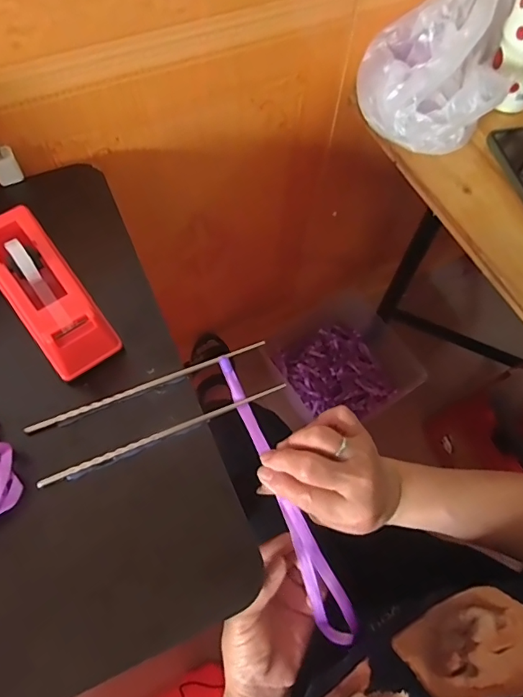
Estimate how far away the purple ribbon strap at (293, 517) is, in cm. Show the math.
Edge pixels: (218, 361), (355, 636)
Real span ~ 26.6 cm
Apparent span = sqrt((355 - 218)**2 + (636 - 361)**2) = 307 px
Focal length ~ 480 px
Distance from the camera = focal length * real span / apparent span = 480 * 26.6 / 307 = 41.6 cm
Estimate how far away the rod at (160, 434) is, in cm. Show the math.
Edge pixels: (37, 486), (286, 384)
Real span ~ 23.9 cm
Apparent span = sqrt((286 - 37)**2 + (486 - 384)**2) = 269 px
Distance from the camera = focal length * real span / apparent span = 480 * 23.9 / 269 = 42.6 cm
